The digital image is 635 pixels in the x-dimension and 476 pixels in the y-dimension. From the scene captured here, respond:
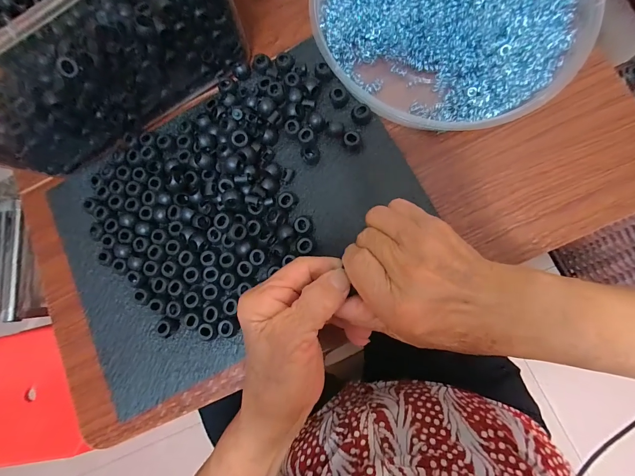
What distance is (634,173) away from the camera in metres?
0.255

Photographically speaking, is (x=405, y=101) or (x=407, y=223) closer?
(x=407, y=223)

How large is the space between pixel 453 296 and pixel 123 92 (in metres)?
0.318

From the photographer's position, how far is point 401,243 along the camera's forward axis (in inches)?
7.09

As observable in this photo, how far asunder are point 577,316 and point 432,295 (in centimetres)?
8.6

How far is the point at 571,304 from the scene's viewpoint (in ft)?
0.566

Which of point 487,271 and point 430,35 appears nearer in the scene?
point 487,271

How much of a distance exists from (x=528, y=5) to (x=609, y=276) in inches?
15.73

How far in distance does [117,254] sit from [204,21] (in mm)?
218

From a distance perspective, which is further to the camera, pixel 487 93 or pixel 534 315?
pixel 487 93

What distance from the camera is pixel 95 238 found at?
0.299m

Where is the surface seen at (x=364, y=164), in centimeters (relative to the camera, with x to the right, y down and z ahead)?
(4.4, -6.7, 28.1)

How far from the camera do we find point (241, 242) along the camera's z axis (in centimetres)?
27.2

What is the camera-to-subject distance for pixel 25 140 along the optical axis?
267 mm

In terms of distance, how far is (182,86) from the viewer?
30.4 centimetres

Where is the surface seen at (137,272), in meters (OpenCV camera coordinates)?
(-0.167, 0.032, 0.283)

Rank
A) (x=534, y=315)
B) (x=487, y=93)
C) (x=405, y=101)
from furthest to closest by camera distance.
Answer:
(x=405, y=101)
(x=487, y=93)
(x=534, y=315)

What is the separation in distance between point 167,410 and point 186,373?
4.3cm

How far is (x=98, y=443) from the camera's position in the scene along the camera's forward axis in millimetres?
286

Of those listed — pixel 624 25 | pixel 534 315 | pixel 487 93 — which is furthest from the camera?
pixel 624 25

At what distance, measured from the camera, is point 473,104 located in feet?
0.852

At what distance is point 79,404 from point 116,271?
13.5 centimetres

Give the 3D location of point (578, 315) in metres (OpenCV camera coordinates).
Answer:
(0.146, 0.044, 0.170)
